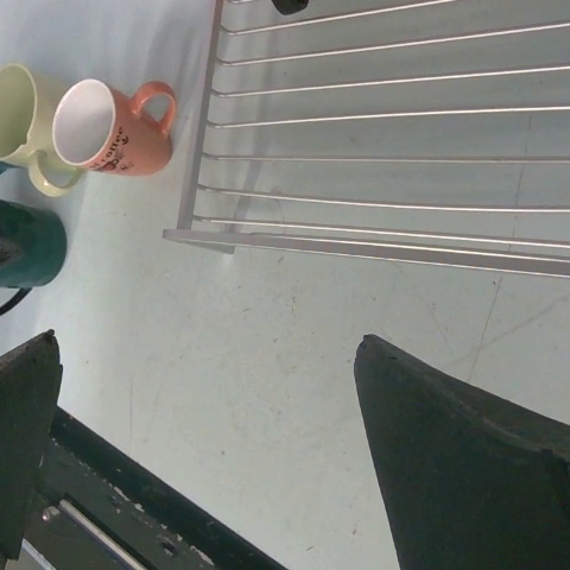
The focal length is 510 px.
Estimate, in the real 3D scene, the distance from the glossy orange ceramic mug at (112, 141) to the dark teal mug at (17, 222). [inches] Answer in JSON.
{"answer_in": 6.0}
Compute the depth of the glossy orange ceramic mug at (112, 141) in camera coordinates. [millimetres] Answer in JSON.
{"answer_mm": 390}
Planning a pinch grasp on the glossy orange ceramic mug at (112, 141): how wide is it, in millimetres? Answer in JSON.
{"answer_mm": 64}
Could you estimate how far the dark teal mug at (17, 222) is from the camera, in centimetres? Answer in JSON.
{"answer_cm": 48.4}
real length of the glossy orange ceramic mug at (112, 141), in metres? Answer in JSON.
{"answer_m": 0.096}
